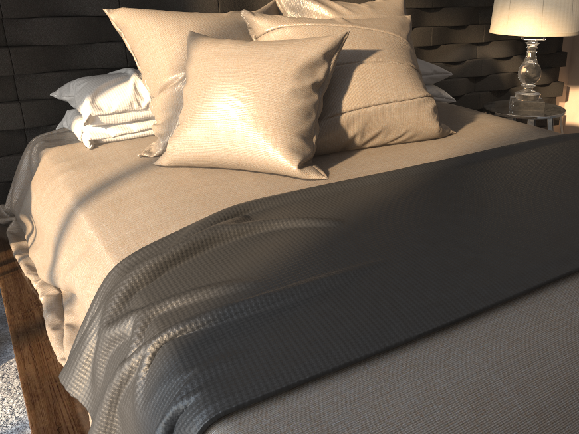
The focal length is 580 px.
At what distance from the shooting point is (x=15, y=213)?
7.26 feet

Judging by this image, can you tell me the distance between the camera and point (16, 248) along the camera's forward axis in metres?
2.10

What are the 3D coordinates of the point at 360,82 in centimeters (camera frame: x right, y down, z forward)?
(22, -42, 179)

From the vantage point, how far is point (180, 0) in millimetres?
2487

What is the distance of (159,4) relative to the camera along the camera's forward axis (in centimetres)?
246

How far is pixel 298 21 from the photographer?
1889mm

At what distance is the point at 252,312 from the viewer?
1.01 metres

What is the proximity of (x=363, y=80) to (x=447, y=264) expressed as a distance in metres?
0.88

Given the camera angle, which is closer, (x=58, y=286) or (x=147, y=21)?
(x=58, y=286)

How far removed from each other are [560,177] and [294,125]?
2.41 ft

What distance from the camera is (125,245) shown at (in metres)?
1.38

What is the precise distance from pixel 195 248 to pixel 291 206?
0.27 meters

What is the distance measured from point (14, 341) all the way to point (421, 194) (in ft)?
3.61

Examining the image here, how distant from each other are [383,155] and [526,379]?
1.04 m

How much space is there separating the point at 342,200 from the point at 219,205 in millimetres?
304

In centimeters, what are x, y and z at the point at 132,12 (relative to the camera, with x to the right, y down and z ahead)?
(-51, -67, 199)

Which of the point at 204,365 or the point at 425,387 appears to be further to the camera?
the point at 204,365

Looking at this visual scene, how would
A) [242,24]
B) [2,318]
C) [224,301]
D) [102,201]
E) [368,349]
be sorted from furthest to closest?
[2,318]
[242,24]
[102,201]
[224,301]
[368,349]

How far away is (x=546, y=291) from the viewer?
1.04 metres

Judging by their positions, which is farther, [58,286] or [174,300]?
[58,286]

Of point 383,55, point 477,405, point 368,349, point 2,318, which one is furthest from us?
point 2,318

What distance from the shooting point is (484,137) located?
1.96m

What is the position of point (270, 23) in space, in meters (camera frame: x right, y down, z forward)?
(-0.06, -0.63, 1.90)
